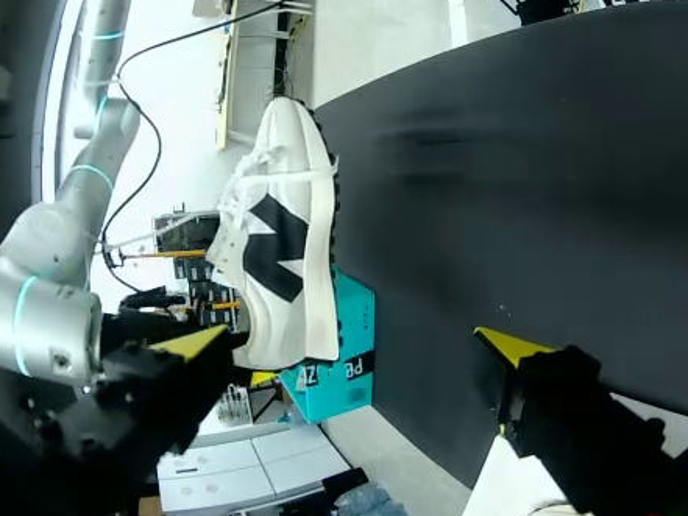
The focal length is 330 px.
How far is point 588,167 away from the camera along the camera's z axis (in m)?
0.255

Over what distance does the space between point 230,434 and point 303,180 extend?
3.606 meters

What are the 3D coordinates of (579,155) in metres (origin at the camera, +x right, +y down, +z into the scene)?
(0.242, -0.098, 0.261)

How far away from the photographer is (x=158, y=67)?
8.062ft

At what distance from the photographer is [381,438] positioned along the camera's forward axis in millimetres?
2242

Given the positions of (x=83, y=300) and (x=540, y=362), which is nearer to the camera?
(x=540, y=362)

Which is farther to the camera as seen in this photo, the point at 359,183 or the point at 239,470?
the point at 239,470

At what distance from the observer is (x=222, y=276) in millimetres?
298

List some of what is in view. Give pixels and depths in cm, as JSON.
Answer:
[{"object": "held shoe", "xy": [286, 243], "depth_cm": 29.6}]

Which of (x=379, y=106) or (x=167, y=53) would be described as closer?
(x=379, y=106)

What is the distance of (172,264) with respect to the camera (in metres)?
2.833

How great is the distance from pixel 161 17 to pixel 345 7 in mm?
2033

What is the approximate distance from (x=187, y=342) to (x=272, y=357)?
9.15 inches

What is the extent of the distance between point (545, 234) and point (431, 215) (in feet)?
0.633

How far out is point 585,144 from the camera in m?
0.252

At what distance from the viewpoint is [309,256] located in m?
0.303

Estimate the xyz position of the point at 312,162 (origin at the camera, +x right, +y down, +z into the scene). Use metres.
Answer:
(-0.028, -0.085, 0.287)

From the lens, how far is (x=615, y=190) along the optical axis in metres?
0.233
